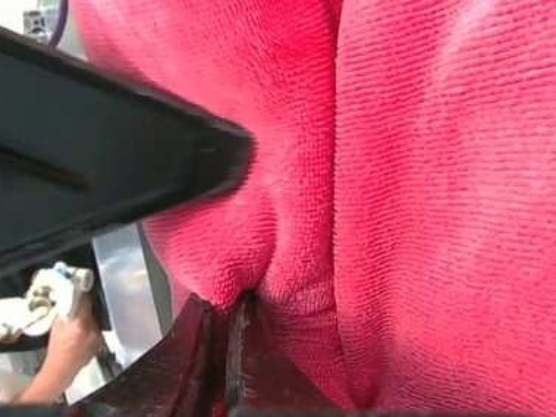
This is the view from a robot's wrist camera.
Distance between the spot at pixel (555, 216) and the spot at pixel (323, 229) please
Give it in m. 0.051 m
Depth check: which is nearer the camera, the spot at pixel (285, 250) or the spot at pixel (514, 154)? The spot at pixel (514, 154)
Please give distance of the spot at pixel (35, 209) from the spot at pixel (514, 154). Give it in m. 0.091 m
